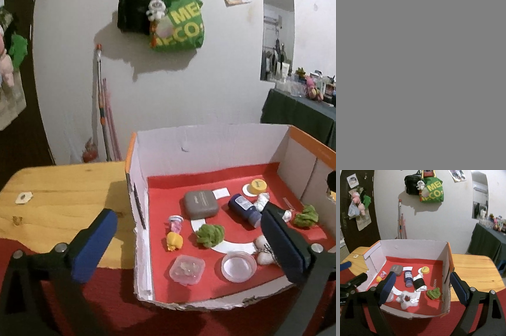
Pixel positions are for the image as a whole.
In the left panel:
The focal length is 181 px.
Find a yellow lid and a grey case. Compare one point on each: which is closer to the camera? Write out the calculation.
Yellow lid: pixel (258, 185), depth ≈ 29.3 cm
Grey case: pixel (200, 204), depth ≈ 25.1 cm
Compare the depths: 25.1 < 29.3
Closer: grey case
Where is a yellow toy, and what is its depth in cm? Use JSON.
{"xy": [174, 241], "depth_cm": 19.8}
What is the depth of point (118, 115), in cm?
118.9
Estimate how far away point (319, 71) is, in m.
1.05
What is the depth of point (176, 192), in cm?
29.8
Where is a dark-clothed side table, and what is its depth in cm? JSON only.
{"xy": [329, 126], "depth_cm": 65.6}
